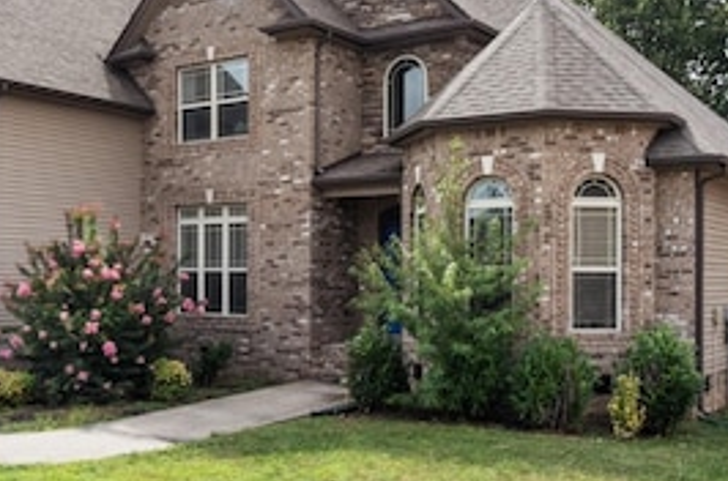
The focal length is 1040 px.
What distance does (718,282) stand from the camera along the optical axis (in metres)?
15.8

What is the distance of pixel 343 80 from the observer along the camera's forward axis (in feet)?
59.4

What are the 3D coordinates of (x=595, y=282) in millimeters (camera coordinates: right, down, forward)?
(2960, 526, 14392)

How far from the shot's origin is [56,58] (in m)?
17.5

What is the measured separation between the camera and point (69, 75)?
17.4 meters

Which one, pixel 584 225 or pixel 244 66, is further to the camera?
pixel 244 66

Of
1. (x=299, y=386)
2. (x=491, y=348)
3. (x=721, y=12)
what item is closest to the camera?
(x=491, y=348)

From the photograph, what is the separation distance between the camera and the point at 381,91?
18.5 metres

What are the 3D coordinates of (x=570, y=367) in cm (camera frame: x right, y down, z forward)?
(243, 151, 1331)

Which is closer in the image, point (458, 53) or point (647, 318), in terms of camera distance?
point (647, 318)

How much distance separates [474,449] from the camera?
37.8 ft

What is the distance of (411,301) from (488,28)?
20.5 feet

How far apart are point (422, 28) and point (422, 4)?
58 cm

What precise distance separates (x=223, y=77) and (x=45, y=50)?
3198 mm

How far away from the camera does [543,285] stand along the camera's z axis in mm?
14001

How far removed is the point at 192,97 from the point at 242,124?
3.97ft

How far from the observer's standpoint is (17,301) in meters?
14.9

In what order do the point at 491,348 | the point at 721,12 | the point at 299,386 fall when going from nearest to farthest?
the point at 491,348, the point at 299,386, the point at 721,12

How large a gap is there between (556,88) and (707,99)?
17811mm

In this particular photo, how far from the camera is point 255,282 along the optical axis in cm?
1784

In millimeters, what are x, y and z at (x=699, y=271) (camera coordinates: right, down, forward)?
(4362, 379, 14797)

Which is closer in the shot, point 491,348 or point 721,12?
point 491,348

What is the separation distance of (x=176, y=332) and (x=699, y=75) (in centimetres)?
1896
